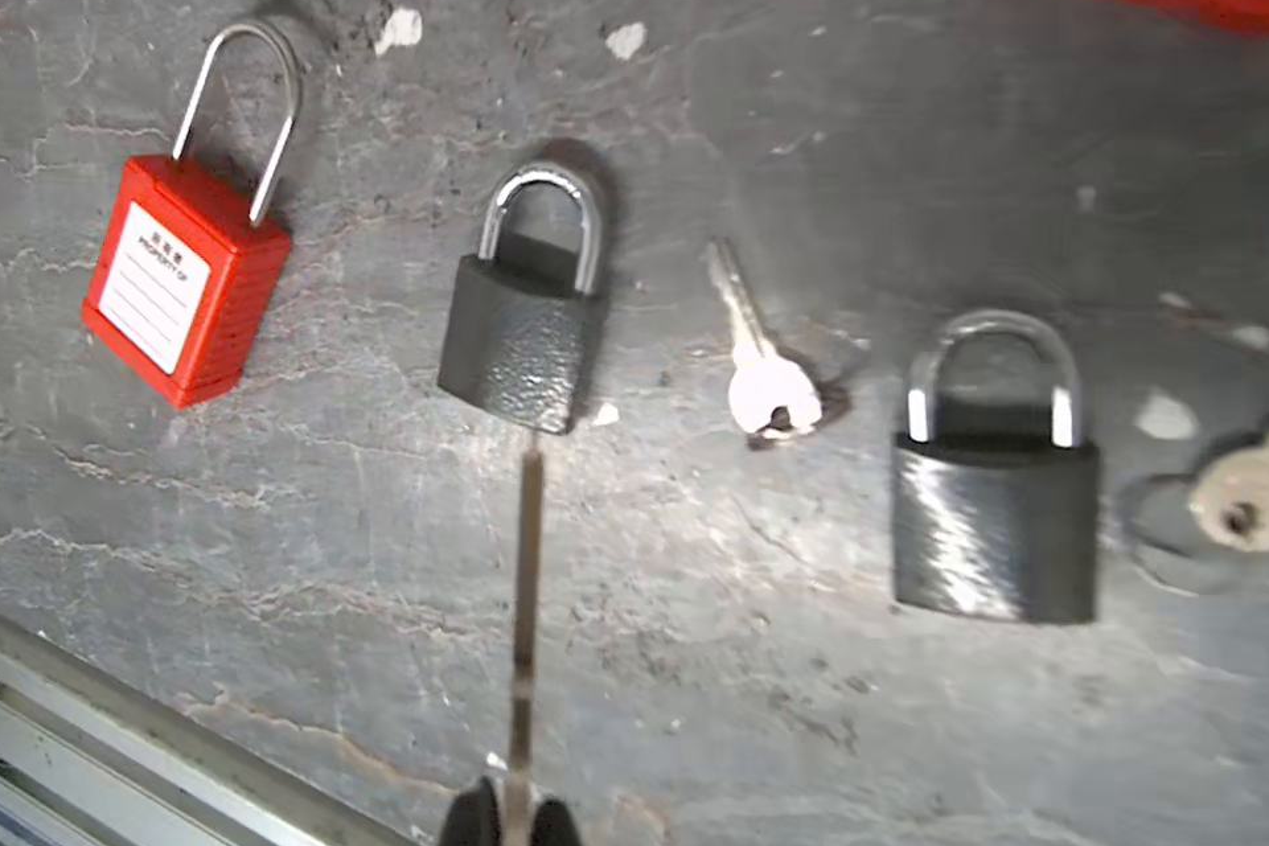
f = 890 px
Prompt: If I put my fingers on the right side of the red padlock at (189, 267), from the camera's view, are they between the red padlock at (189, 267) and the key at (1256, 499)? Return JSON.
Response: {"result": "yes"}

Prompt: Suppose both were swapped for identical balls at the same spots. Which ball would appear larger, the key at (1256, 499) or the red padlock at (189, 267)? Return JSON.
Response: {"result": "the key"}

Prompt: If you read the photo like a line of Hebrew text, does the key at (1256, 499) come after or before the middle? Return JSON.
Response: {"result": "before"}

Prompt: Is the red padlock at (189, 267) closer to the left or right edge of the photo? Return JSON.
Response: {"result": "left"}

